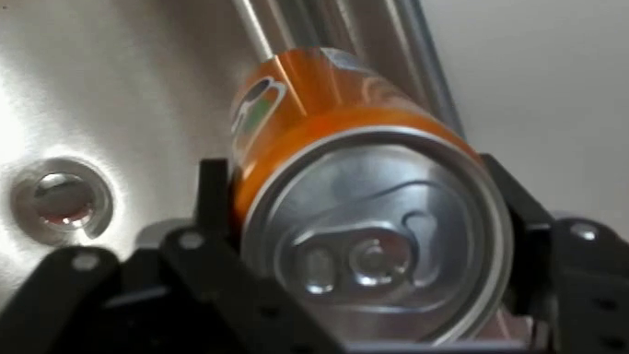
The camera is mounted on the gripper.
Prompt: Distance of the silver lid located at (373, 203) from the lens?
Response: About 14.3 cm.

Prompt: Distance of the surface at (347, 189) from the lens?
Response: About 14.2 cm.

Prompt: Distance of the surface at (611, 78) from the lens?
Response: About 34.2 cm.

